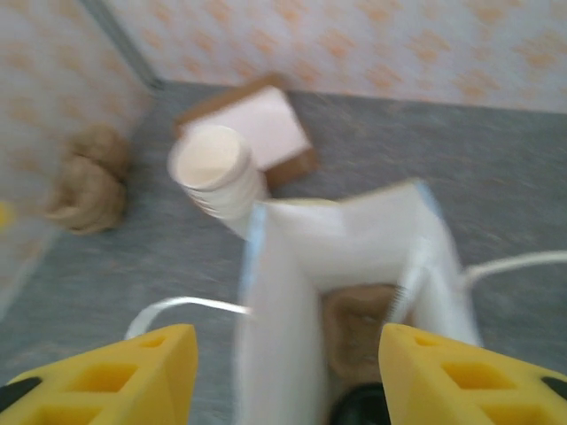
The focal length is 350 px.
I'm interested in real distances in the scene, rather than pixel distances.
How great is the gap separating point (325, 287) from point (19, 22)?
0.700m

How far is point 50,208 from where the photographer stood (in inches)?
22.45

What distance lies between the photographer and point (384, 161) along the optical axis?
1.775 feet

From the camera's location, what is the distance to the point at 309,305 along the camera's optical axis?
1.180 ft

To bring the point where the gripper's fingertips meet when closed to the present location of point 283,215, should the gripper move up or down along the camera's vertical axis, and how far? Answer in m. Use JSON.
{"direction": "up", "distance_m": 0.031}

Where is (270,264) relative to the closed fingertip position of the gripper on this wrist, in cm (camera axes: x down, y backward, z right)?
(0.3, -14.9, -1.2)

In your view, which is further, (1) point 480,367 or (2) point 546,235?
(2) point 546,235

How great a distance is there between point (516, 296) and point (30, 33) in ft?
2.881

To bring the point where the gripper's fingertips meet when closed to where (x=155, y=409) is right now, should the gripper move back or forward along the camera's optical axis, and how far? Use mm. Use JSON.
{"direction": "back", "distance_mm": 27}

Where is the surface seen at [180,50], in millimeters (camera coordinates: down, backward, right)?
(-342, -736, -229)

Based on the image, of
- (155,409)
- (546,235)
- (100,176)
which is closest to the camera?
(155,409)

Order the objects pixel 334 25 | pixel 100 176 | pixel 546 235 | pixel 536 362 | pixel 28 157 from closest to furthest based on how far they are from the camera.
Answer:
pixel 536 362, pixel 546 235, pixel 334 25, pixel 100 176, pixel 28 157

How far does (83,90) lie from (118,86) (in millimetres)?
86

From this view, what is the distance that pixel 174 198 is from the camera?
626mm

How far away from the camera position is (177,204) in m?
0.617

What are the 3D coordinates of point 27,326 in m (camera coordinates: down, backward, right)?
(0.197, -0.578, -0.437)

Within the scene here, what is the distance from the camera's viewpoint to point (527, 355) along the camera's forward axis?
37.0cm

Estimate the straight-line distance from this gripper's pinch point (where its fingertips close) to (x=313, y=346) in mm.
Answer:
284

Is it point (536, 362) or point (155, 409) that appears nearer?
point (155, 409)

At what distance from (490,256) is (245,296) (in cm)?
35.7

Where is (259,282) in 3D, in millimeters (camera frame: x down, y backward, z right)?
(46, -218, -18)

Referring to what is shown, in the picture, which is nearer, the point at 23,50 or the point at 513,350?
the point at 513,350

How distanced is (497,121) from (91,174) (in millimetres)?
654

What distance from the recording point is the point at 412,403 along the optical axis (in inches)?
2.81

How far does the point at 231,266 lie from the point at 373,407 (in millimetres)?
291

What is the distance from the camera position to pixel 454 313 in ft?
0.609

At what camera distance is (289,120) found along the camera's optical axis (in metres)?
0.604
